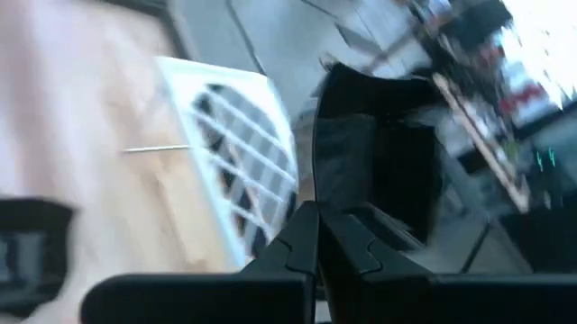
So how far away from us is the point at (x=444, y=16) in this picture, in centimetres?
About 268.8cm.
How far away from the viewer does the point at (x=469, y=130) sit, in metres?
About 2.547m.
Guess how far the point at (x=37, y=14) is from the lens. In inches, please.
About 15.0in.
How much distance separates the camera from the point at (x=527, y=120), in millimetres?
About 2351mm.
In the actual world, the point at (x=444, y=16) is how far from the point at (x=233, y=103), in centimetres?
About 308.6cm.
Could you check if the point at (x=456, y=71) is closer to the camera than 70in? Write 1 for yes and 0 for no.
0
